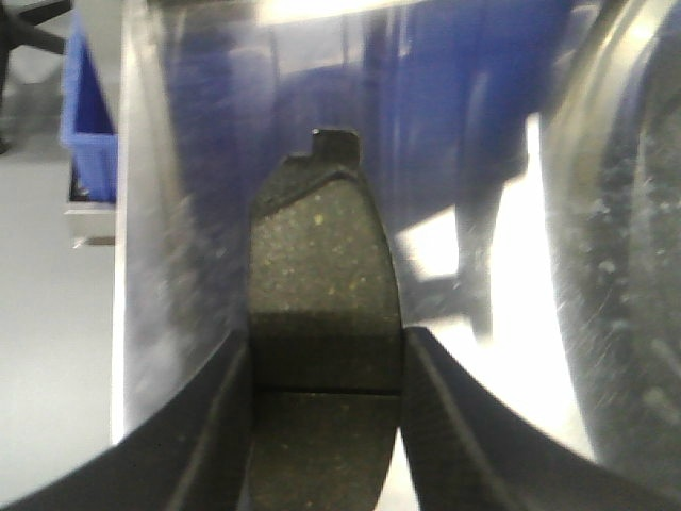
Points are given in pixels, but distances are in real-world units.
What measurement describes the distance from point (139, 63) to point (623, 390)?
429 millimetres

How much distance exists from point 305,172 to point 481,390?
0.185 ft

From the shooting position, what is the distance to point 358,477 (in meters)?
0.120

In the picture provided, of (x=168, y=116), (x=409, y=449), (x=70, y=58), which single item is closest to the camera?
(x=409, y=449)

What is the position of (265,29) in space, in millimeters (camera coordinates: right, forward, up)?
(-58, 490, 190)

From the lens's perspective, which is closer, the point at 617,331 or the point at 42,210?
the point at 617,331

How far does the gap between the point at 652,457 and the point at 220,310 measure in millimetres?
260

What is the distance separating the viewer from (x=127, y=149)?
382 mm

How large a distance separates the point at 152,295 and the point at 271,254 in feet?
0.729

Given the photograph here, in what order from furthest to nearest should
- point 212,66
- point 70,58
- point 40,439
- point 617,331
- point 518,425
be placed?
point 40,439, point 70,58, point 212,66, point 617,331, point 518,425

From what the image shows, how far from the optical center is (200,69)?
44.6 centimetres

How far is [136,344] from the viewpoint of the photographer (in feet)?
0.959

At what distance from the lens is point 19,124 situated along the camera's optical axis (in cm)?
125.4

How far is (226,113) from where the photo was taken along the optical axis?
0.418m

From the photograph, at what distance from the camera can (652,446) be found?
0.982 ft

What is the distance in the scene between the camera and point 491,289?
34.8 cm

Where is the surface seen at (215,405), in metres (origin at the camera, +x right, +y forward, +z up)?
(-0.018, 0.084, -0.027)

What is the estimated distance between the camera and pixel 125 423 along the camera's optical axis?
0.894 ft

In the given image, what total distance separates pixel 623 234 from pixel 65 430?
3.253 feet

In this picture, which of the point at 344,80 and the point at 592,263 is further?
the point at 344,80

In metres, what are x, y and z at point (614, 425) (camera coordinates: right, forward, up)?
(0.165, 0.304, -0.111)

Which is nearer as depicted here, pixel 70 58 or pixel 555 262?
pixel 555 262

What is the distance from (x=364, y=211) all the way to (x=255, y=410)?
0.157 feet
